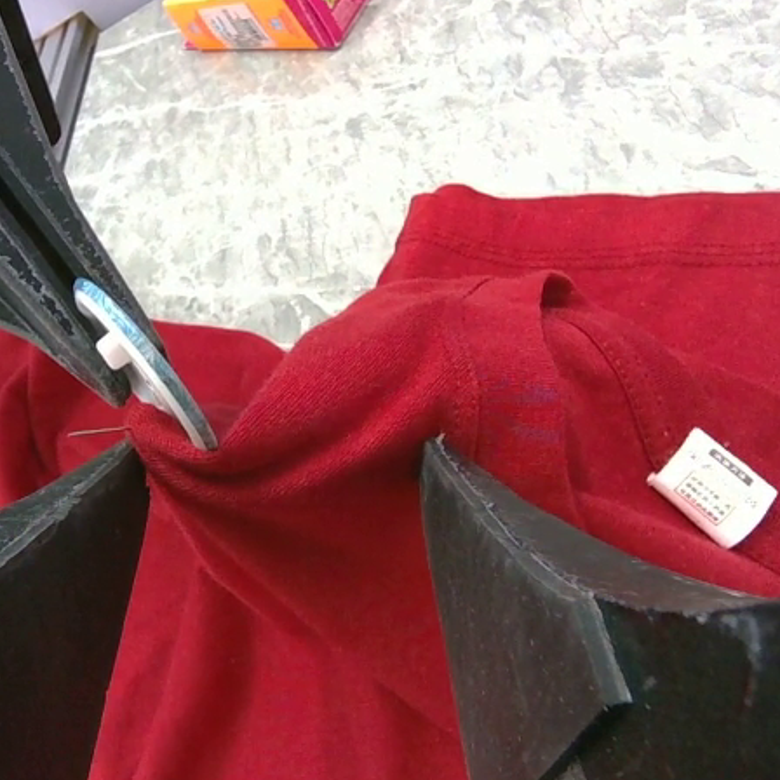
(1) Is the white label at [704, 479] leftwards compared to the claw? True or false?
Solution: false
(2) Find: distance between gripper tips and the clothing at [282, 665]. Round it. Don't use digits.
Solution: five inches
